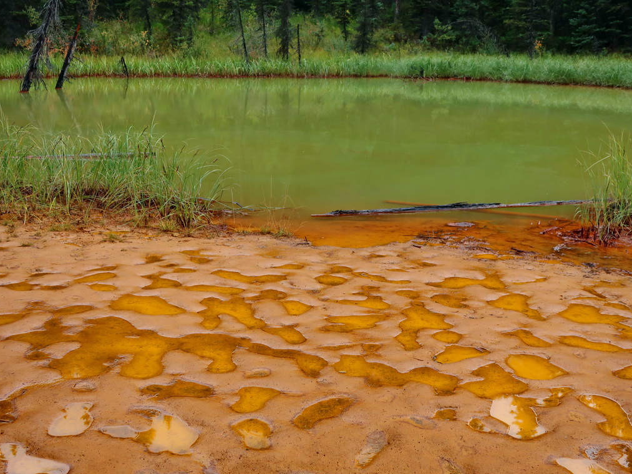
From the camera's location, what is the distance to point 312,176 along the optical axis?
5803 millimetres

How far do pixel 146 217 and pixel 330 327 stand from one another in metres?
2.25

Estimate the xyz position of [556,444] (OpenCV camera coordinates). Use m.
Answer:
(0.71, 0.61, 1.57)

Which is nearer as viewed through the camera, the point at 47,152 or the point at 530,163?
the point at 47,152

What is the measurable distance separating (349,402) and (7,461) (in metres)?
0.98

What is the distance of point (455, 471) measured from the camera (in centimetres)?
146

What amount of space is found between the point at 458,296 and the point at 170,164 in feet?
9.13

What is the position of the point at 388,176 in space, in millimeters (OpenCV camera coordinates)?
(796, -669, 5908)

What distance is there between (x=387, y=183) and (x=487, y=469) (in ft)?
14.4

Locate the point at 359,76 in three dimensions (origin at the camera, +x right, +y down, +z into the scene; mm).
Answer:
(1467, -5466, 18303)

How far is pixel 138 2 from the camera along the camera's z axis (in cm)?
2641

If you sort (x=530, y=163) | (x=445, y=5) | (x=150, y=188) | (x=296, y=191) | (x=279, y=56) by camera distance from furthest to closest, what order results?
(x=445, y=5) > (x=279, y=56) > (x=530, y=163) > (x=296, y=191) > (x=150, y=188)

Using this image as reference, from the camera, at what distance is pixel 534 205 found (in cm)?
467

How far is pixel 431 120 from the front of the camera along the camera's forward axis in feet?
30.8

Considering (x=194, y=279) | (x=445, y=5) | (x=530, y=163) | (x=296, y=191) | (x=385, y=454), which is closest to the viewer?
(x=385, y=454)

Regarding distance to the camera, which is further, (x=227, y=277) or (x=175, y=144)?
(x=175, y=144)

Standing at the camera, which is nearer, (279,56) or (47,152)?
(47,152)

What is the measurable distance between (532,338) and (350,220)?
7.72ft

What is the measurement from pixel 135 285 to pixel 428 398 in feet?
5.09

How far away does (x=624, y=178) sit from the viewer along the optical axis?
414 cm

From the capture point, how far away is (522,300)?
267 centimetres

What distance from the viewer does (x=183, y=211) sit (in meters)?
4.01

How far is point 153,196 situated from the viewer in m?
4.15
